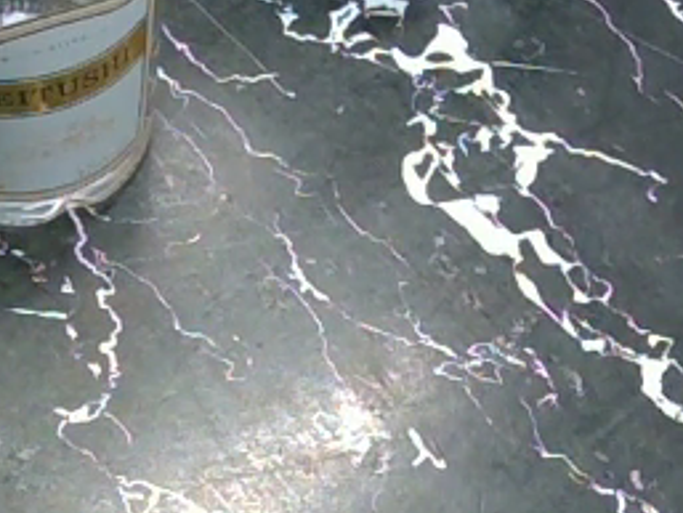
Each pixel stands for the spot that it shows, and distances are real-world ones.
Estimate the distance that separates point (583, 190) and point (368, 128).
7.6 cm
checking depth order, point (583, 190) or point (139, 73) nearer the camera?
Point (139, 73)
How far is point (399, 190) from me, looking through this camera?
40.2 cm
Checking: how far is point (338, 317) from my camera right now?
37.6 cm
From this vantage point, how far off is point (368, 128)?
41.1 cm
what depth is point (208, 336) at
36.4 cm
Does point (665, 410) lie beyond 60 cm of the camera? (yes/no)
No
